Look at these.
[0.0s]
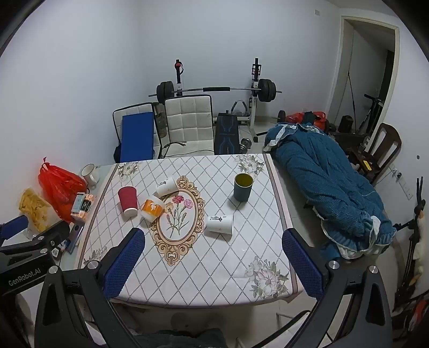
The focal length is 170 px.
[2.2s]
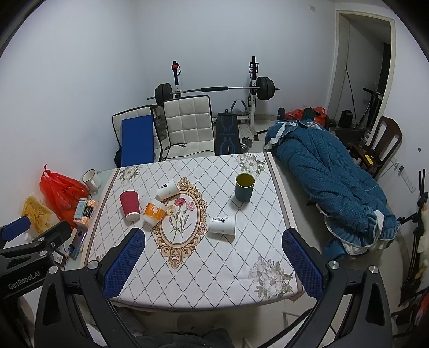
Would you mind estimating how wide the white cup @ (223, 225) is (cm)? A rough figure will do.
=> About 6 centimetres
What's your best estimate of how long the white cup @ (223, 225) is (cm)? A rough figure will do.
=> About 9 centimetres
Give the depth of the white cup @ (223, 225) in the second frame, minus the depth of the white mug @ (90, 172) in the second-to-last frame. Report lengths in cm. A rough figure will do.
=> -16 centimetres
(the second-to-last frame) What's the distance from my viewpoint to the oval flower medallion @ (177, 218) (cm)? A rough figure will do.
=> About 63 centimetres
